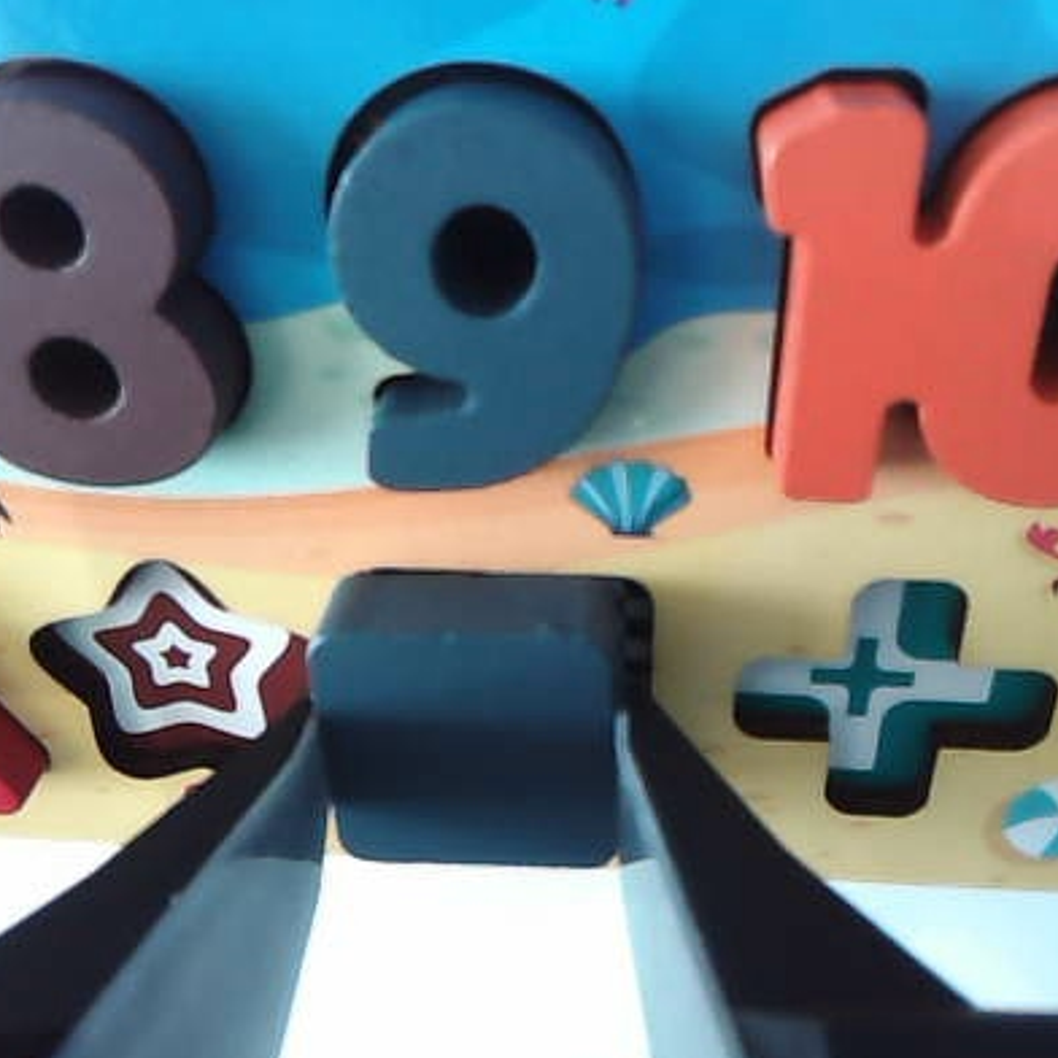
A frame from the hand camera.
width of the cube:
1.2 in
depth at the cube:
4.8 in
